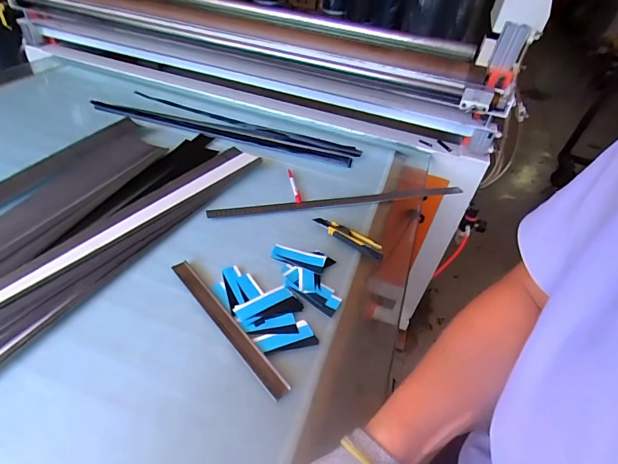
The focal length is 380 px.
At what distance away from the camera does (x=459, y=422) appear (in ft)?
1.061

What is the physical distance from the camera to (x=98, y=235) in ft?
2.172

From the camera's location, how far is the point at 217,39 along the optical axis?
3.907 feet

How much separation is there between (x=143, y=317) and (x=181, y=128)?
65.6cm

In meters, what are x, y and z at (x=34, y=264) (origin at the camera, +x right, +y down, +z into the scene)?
(-0.453, 0.053, 0.601)

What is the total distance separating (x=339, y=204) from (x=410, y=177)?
1.165ft

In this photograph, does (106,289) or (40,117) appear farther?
(40,117)

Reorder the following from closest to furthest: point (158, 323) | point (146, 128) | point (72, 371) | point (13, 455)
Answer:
point (13, 455), point (72, 371), point (158, 323), point (146, 128)

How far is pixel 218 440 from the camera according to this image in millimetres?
472

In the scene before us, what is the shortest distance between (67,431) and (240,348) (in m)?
0.229

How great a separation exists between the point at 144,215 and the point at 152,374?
32.5 centimetres

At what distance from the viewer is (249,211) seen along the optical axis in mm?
803

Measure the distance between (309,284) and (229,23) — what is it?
3.295 feet

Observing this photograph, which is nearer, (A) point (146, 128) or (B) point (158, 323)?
(B) point (158, 323)

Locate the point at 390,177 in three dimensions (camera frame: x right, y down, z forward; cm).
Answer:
(23.6, -15.8, 110.3)

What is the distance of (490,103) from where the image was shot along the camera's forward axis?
1.019m

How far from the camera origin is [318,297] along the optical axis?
63.6cm

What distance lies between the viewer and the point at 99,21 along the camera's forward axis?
1.294m

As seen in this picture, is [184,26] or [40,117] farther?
[184,26]

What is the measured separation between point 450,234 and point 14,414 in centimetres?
118.4

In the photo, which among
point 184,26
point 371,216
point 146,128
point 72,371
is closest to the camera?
point 72,371

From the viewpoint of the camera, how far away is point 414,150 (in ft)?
3.763

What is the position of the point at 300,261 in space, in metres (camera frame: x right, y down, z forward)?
(-0.016, 0.054, 0.694)
